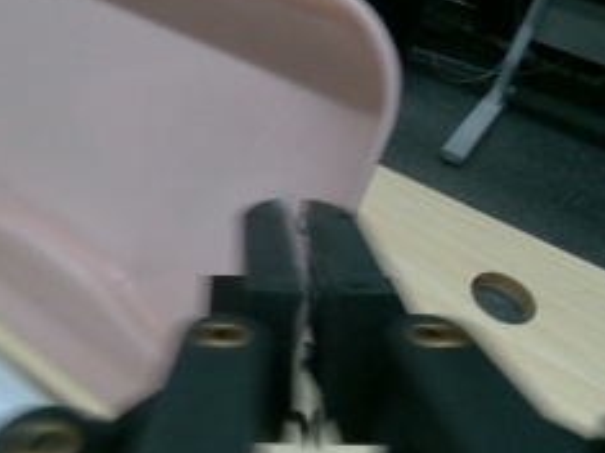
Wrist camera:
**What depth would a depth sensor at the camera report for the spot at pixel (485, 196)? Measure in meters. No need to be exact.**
1.5 m

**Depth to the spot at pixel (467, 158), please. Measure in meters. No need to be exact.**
1.6 m

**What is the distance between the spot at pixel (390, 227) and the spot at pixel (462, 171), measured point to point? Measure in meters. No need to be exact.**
1.2 m

